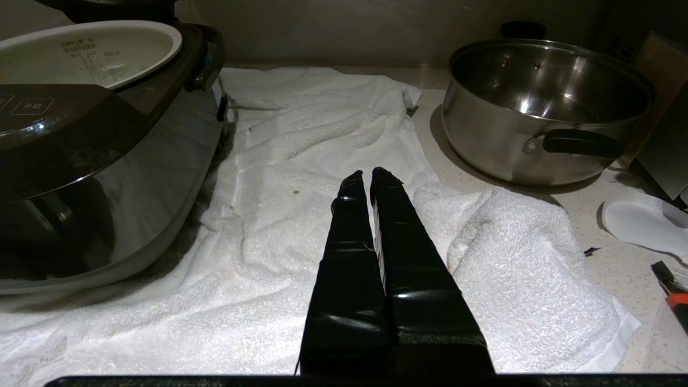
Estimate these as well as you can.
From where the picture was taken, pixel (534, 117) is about 37.4 cm away.
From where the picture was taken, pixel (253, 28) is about 64.0 cm away.
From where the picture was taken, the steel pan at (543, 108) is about 53.4 cm away.
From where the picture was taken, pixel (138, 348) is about 29.0 cm away.
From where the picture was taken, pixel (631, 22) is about 48.9 cm away.
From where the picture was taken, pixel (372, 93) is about 59.4 cm away.
